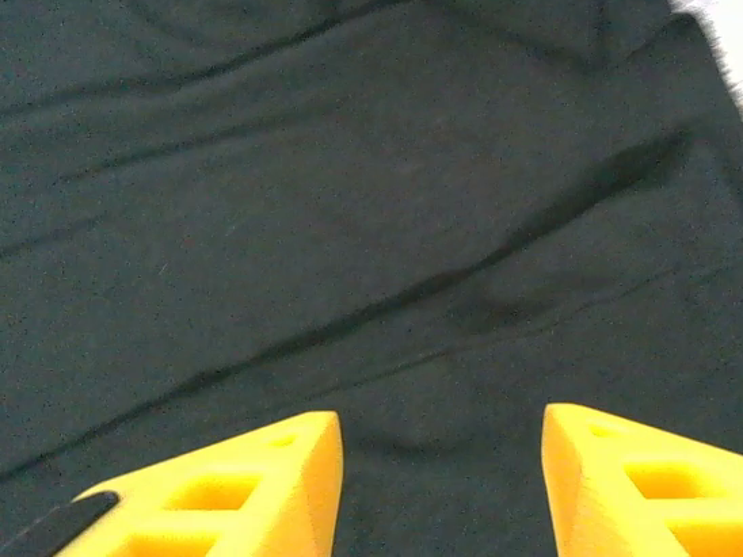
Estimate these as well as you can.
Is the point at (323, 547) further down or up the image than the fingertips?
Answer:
Down
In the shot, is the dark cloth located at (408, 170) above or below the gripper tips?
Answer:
Above
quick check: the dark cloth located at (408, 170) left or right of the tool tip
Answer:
Left
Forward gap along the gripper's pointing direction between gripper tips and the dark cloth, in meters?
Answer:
0.148 m
